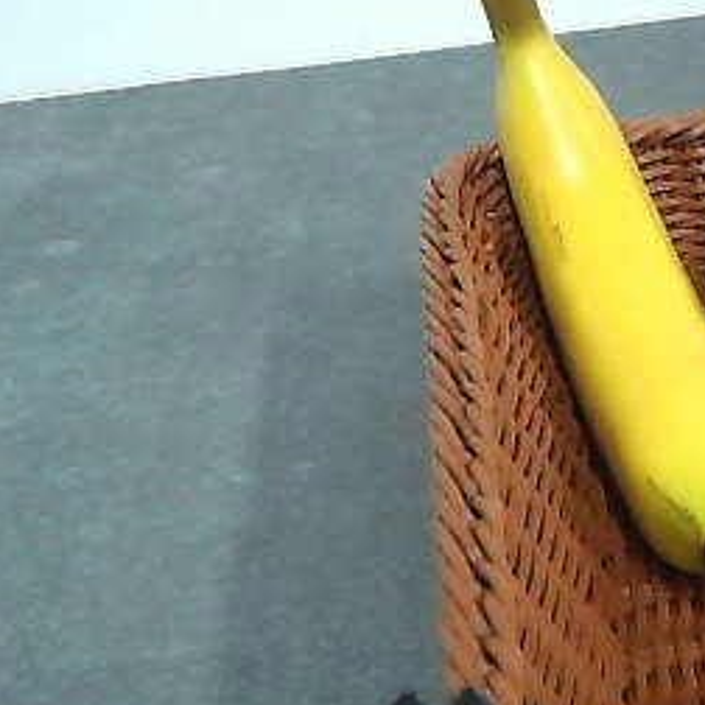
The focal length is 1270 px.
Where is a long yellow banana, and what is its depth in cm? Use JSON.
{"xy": [684, 435], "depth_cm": 27.6}
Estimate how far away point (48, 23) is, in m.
0.687
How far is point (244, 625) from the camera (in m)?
0.318
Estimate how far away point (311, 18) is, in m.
0.693
